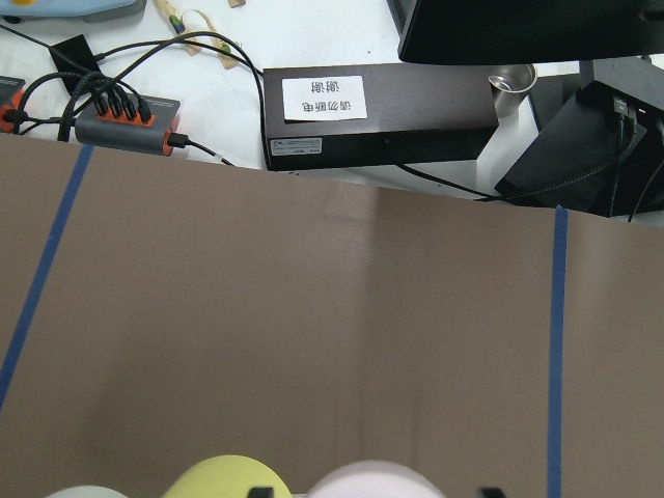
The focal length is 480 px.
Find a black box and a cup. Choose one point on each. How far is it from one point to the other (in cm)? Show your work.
Black box: pixel (434, 111), depth ≈ 47.2 cm
Cup: pixel (513, 82), depth ≈ 50.1 cm
Difference in the image plane ≈ 9.6 cm
Depth difference = 50.1 − 47.2 = 2.9 cm
Distance = √(difference in the image plane² + depth difference²) = √(9.6² + 2.9²) = 10.0 cm
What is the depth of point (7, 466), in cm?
32.7
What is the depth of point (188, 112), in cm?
53.6
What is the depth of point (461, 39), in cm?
37.9
